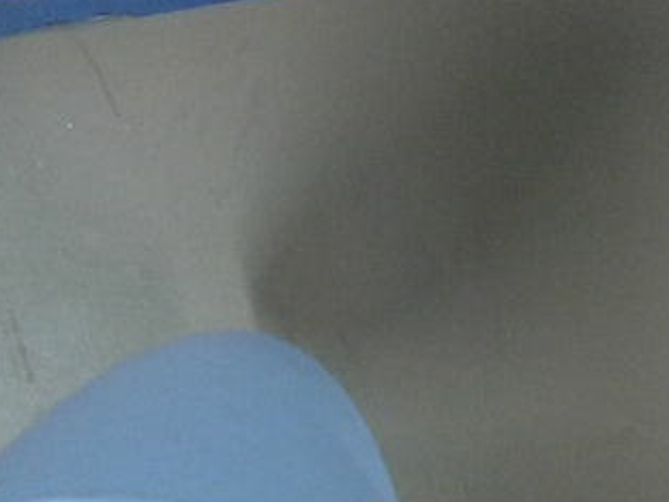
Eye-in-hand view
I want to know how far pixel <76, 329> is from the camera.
about 25.1 cm

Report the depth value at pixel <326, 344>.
about 25.1 cm

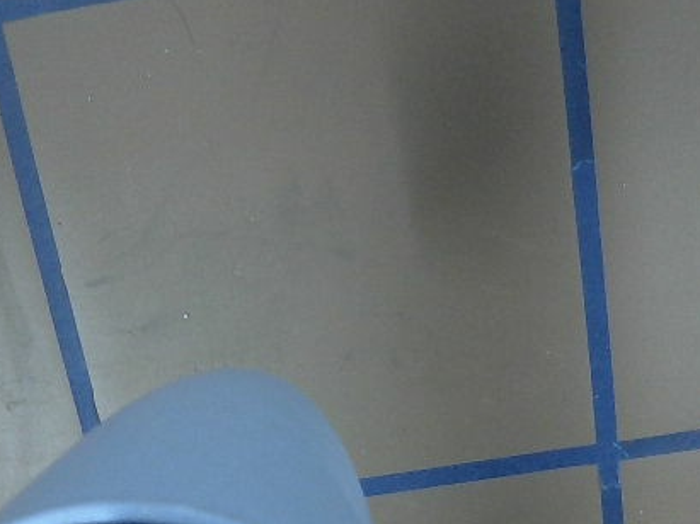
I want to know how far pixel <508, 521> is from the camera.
about 37.2 cm

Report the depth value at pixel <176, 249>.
about 34.3 cm

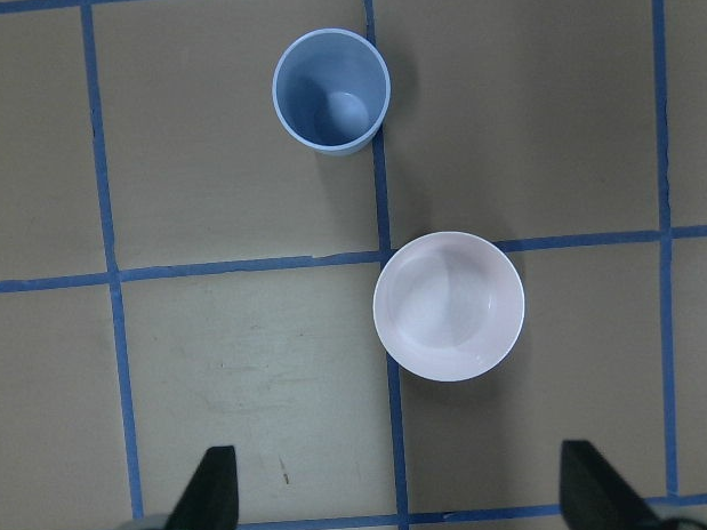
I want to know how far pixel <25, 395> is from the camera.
about 48.6 cm

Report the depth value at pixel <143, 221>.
about 45.9 cm

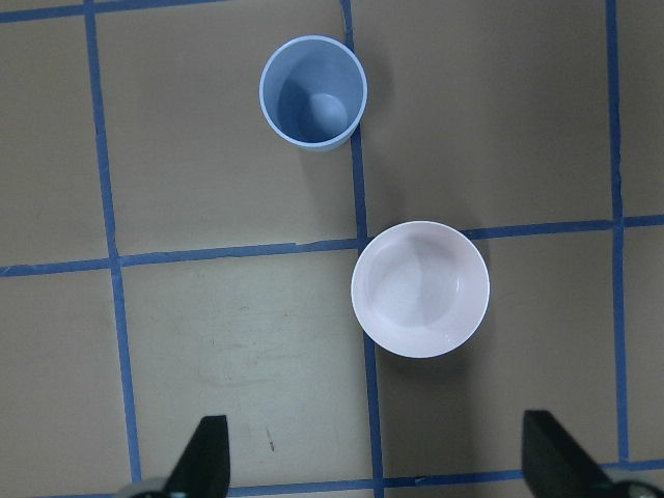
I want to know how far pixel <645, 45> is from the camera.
about 42.0 cm

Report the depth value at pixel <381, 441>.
about 48.0 cm

